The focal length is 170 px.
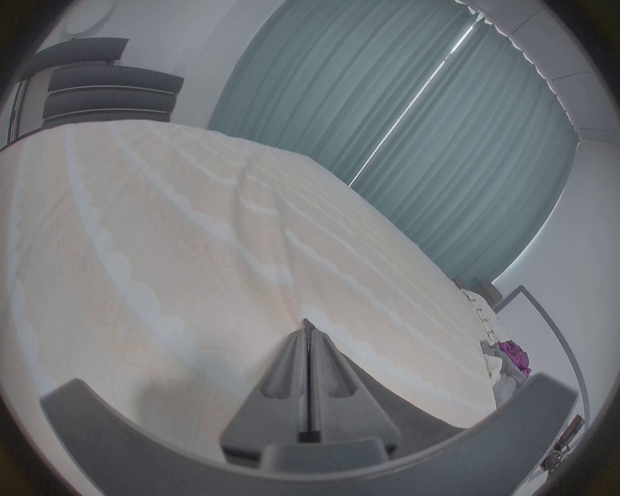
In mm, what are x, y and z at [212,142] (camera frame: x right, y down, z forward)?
(-207, -226, 291)

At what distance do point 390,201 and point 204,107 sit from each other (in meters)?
2.01

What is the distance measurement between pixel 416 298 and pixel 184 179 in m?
0.42

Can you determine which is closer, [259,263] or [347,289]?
[259,263]

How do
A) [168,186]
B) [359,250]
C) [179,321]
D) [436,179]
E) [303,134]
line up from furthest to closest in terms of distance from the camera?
[303,134], [436,179], [359,250], [168,186], [179,321]

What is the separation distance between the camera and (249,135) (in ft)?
4.40

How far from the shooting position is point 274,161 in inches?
17.02

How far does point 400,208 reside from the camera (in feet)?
3.88

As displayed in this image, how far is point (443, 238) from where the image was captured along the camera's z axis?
3.779ft

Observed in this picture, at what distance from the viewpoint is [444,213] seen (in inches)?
42.48

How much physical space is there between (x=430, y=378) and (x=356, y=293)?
5.73 inches

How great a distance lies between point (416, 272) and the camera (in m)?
0.44

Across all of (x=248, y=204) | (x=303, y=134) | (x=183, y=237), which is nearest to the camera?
(x=183, y=237)

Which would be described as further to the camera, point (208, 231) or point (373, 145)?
point (373, 145)

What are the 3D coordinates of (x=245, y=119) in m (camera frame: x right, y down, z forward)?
(-0.610, -1.214, 1.290)

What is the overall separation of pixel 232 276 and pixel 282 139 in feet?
4.94

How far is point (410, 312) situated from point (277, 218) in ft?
0.80

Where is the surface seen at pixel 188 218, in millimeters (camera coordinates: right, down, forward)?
(-103, -25, 123)

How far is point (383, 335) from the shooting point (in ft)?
0.51

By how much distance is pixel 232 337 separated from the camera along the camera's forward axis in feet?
0.27

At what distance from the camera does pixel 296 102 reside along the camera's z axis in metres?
1.11

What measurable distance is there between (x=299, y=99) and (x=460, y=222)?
165.7 centimetres

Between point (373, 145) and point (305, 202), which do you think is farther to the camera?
point (373, 145)
